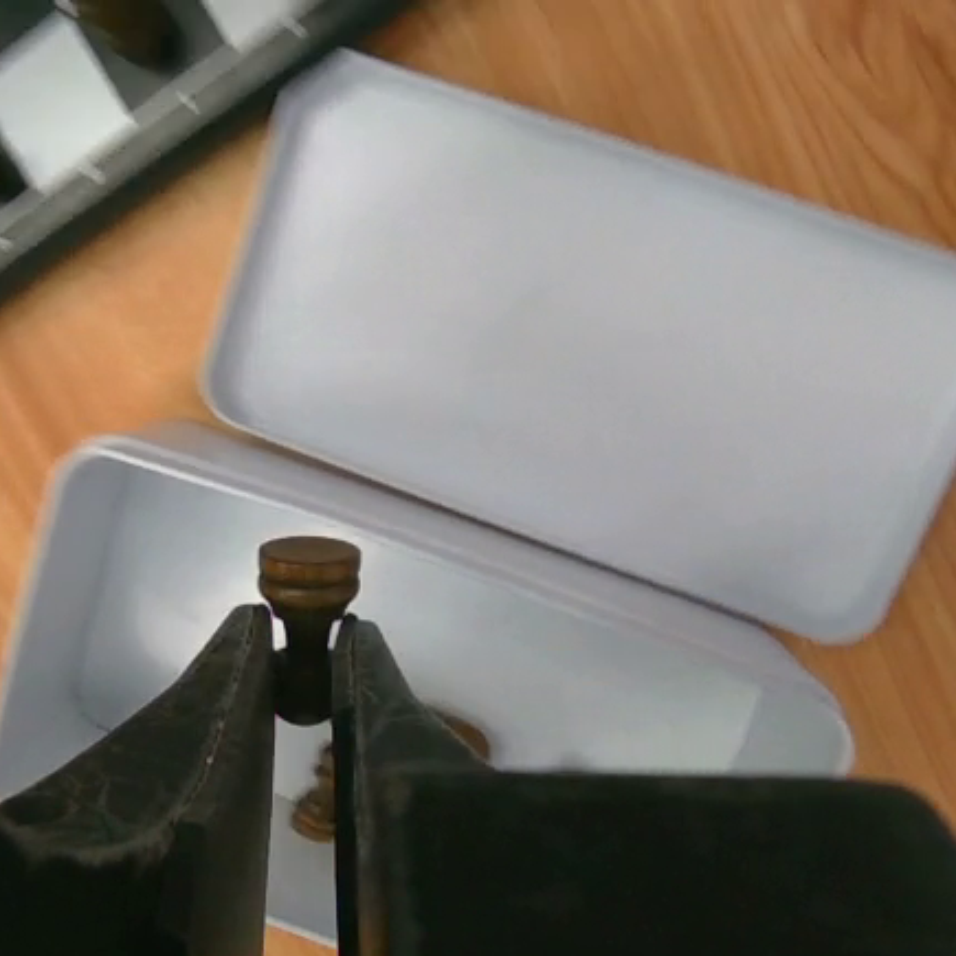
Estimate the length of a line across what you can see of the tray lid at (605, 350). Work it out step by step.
Physical size ≈ 19.3 cm
Edges: (251, 230), (952, 469)
Size in pixels = sqrt((952 - 251)^2 + (469 - 230)^2) = 741 px
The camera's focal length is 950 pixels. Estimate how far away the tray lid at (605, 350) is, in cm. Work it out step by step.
Depth = focal length * physical size / size in pixels = 950 * 19.3 / 741 = 24.7 cm
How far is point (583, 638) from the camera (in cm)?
26.6
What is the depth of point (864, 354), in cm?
24.2
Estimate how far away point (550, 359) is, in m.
0.252
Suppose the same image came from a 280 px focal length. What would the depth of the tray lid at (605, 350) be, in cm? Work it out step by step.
Depth = focal length * physical size / size in pixels = 280 * 19.3 / 741 = 7.3 cm
